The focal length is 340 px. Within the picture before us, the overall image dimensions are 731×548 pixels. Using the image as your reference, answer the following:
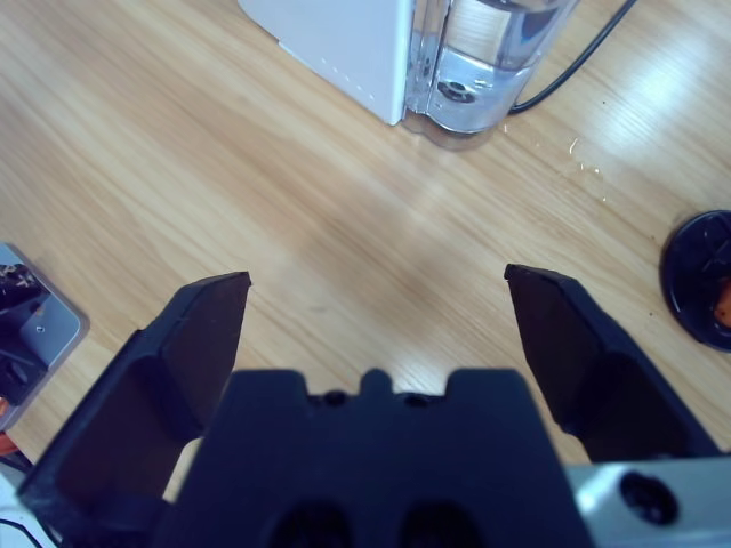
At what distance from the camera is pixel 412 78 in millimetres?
227

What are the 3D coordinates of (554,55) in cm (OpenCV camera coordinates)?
(15.2, -19.9, 28.4)

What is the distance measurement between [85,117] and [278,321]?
0.804ft

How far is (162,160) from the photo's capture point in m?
0.276

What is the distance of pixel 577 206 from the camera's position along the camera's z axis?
26.7cm

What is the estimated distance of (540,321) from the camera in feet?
0.316

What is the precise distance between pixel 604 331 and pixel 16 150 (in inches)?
17.11

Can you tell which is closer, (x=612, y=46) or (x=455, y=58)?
(x=455, y=58)

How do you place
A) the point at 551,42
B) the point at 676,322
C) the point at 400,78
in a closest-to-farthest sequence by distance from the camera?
the point at 551,42, the point at 400,78, the point at 676,322

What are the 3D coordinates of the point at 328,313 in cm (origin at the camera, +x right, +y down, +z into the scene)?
(-3.5, 1.8, 25.9)

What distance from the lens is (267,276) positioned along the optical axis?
0.862 feet

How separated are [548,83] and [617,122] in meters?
0.065

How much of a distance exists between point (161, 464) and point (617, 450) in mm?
102

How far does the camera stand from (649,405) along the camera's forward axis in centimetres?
6.7

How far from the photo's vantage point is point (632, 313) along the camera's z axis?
256 millimetres

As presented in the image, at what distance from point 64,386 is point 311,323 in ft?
0.639

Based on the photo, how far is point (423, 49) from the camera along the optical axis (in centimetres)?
20.1

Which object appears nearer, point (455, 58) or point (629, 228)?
point (455, 58)

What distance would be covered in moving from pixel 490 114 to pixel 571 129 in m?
0.090

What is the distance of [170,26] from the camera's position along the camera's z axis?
0.961 ft

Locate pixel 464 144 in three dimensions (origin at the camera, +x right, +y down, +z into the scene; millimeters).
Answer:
(70, -115, 267)

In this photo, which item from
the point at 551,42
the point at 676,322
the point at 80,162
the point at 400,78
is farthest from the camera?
the point at 80,162

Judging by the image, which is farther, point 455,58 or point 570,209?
point 570,209
